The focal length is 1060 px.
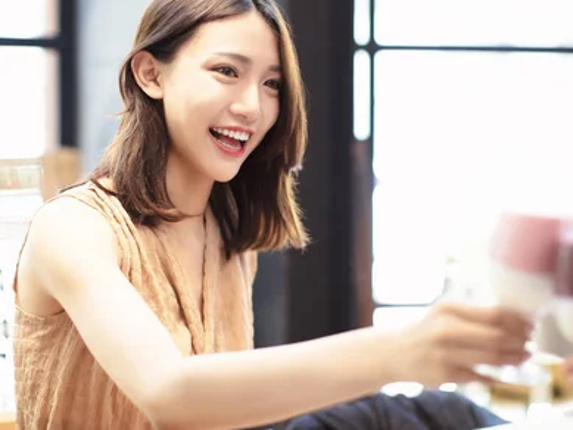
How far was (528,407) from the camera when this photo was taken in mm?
2951

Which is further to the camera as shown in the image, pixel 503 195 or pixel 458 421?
pixel 503 195

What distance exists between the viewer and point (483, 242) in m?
1.05

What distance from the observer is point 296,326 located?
12.9 feet

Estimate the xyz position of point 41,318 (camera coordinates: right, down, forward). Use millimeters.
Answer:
(-385, 164, 1673)

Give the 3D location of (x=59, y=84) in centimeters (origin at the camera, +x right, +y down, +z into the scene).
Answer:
(-113, -65, 526)

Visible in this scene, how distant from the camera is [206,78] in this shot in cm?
173

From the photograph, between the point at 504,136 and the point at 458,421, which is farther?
the point at 504,136

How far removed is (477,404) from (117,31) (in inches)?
102

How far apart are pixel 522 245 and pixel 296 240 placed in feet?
3.63

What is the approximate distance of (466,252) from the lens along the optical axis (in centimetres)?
108

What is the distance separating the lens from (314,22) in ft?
12.6

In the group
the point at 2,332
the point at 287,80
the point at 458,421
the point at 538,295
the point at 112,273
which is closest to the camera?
the point at 538,295

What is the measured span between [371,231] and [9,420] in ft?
8.04

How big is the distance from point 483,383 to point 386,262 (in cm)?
319

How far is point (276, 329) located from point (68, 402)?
2.26 meters

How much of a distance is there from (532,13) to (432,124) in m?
0.61

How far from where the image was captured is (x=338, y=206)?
4036 mm

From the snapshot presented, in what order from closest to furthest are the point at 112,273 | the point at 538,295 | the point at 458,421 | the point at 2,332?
the point at 538,295 < the point at 112,273 < the point at 458,421 < the point at 2,332

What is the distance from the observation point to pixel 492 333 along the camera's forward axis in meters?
1.05

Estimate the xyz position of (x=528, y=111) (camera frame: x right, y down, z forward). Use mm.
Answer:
(991, -426, 4377)

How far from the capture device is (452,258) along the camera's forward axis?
1.13 metres

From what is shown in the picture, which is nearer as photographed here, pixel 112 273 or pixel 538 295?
pixel 538 295
